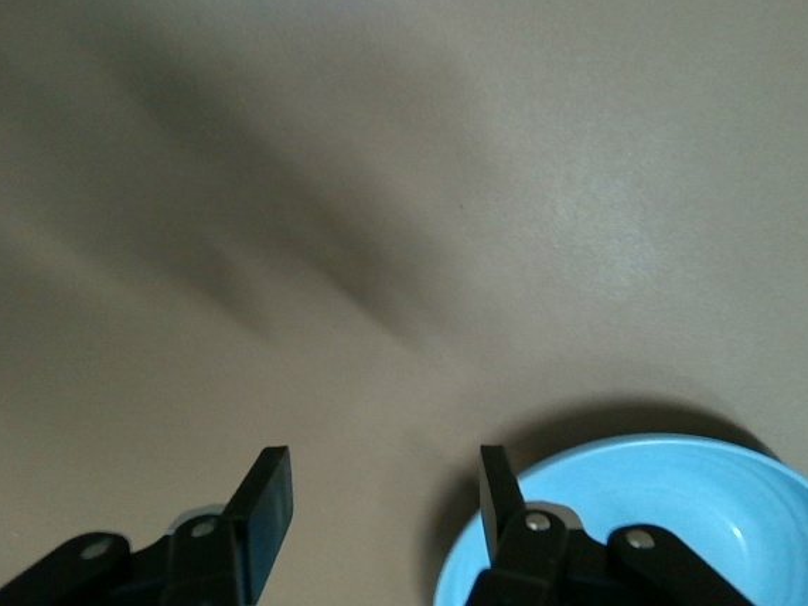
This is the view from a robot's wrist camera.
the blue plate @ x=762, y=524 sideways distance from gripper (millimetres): 170 to the right
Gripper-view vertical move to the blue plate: down
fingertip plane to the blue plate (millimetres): 79
